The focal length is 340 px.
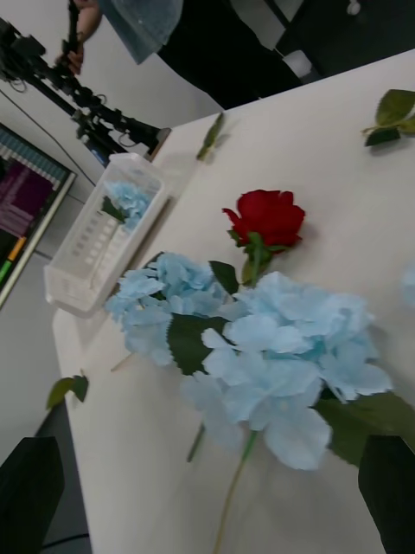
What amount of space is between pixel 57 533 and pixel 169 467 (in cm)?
210.9

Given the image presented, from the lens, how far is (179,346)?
30.1cm

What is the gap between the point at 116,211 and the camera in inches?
30.02

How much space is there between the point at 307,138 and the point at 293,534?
0.452 m

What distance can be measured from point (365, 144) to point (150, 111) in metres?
2.344

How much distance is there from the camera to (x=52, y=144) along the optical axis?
2.162 metres

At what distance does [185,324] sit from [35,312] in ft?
8.029

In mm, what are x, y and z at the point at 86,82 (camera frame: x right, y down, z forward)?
(-752, -1256, 2163)

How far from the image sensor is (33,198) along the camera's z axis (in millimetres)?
2051

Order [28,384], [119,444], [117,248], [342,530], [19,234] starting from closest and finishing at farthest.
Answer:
[342,530] → [119,444] → [117,248] → [19,234] → [28,384]

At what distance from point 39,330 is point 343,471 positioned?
2.634 meters

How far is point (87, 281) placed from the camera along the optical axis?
0.940m

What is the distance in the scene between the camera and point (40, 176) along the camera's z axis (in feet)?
6.868

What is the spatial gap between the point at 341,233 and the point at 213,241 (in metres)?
0.230

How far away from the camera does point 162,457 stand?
40.5 centimetres

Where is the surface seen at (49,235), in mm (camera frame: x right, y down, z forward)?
(-1054, -291, 2327)

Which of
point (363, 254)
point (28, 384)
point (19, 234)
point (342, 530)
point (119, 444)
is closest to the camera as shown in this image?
point (342, 530)

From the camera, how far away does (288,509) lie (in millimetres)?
266

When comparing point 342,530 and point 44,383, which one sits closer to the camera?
point 342,530

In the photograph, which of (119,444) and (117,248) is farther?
(117,248)

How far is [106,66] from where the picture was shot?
2.175 metres

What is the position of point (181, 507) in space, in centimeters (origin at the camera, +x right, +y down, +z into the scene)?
(-2.2, 23.7, 34.8)
